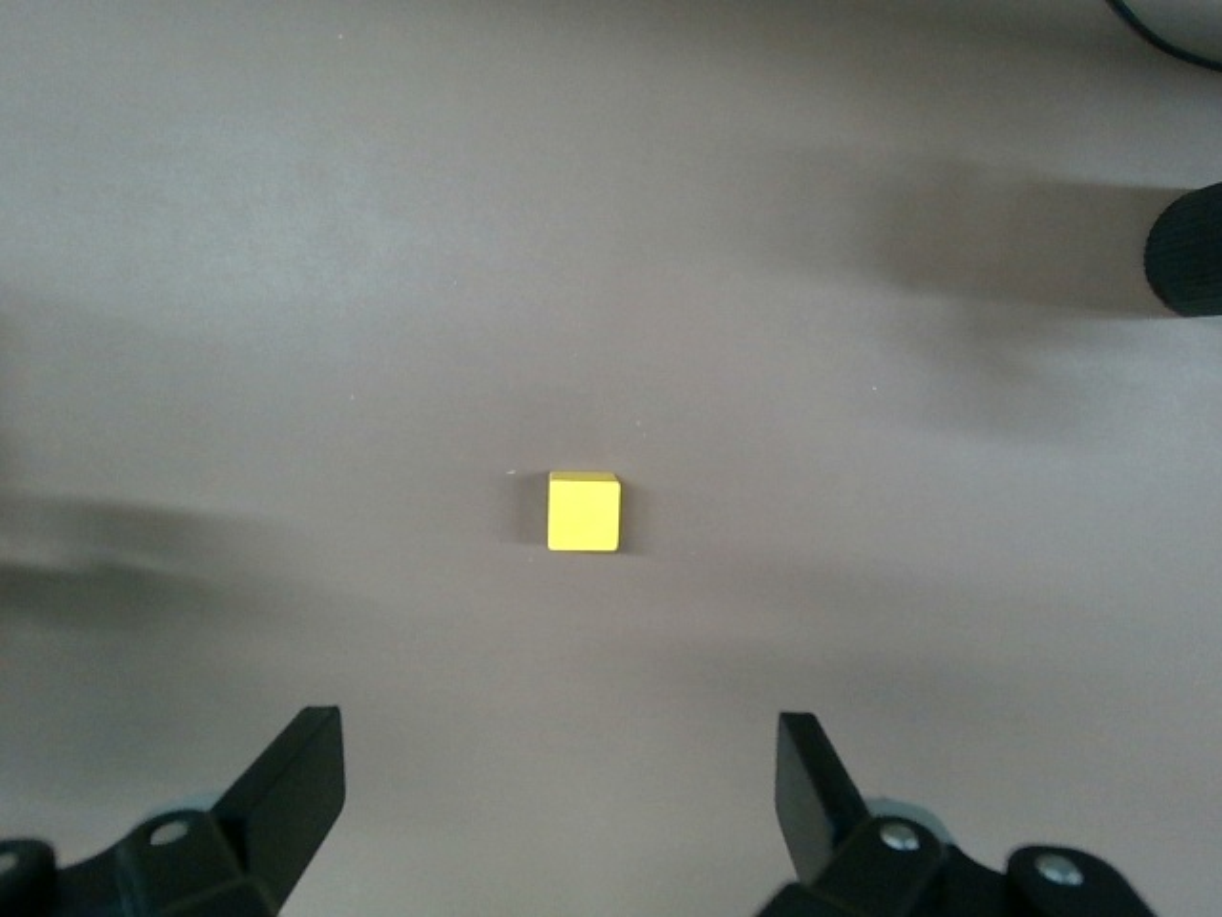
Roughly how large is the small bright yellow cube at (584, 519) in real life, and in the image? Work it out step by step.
Actual size ~ 5.5 cm
Endpoints: (584, 472), (584, 551)
Size in pixels = 551 - 472 = 79 px
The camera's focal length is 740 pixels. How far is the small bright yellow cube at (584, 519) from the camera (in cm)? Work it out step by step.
Depth = focal length * actual size / size in pixels = 740 * 5.5 / 79 = 51.5 cm
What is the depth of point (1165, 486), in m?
0.578
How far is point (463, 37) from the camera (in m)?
0.525
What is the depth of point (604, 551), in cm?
57.0
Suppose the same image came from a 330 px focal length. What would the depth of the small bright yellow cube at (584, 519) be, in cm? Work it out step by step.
Depth = focal length * actual size / size in pixels = 330 * 5.5 / 79 = 23.0 cm
